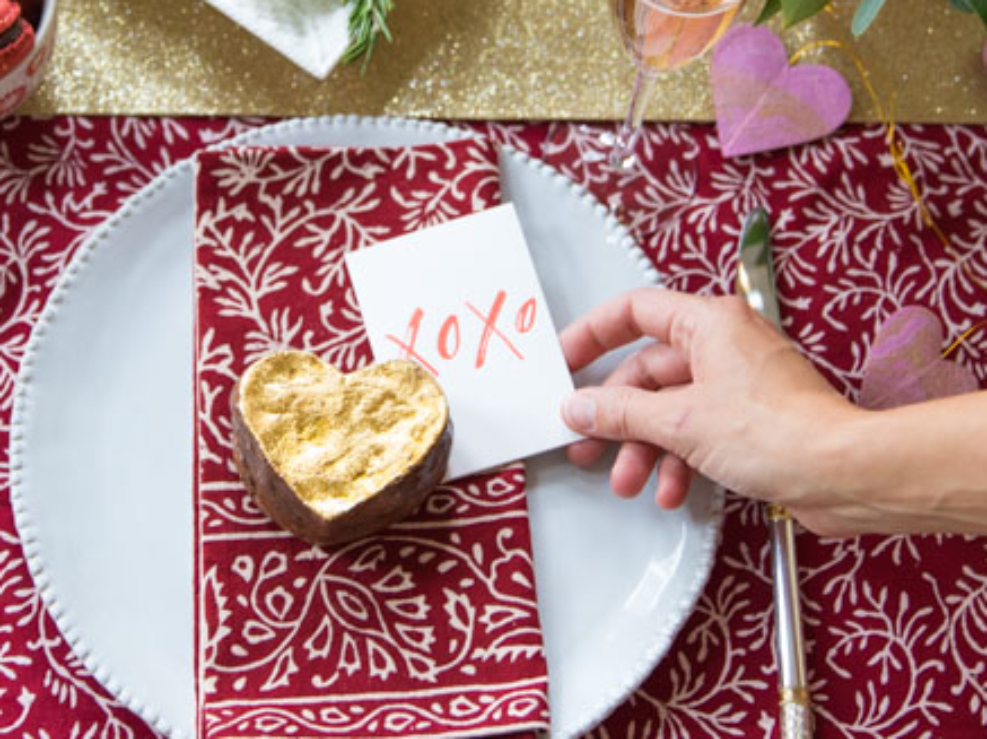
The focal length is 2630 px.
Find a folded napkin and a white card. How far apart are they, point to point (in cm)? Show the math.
Folded napkin: pixel (391, 593), depth ≈ 98.3 cm
White card: pixel (470, 331), depth ≈ 103.6 cm
Gap in the image plane ≈ 9.7 cm
Depth gap = 103.6 - 98.3 = 5.3 cm
Distance = sqrt(gap in the image plane^2 + depth gap^2) = sqrt(9.7^2 + 5.3^2) = 11.1 cm
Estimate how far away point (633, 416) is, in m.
0.994
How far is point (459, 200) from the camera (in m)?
1.058
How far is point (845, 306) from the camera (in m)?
1.065
